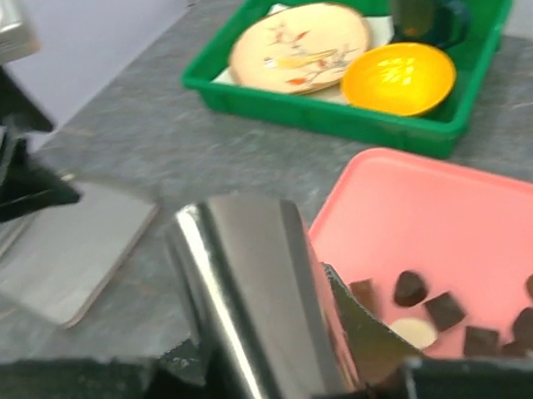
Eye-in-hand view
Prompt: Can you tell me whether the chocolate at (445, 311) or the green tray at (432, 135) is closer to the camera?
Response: The chocolate.

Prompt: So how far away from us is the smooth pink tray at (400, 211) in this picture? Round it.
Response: 48 cm.

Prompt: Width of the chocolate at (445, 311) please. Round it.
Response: 3 cm.

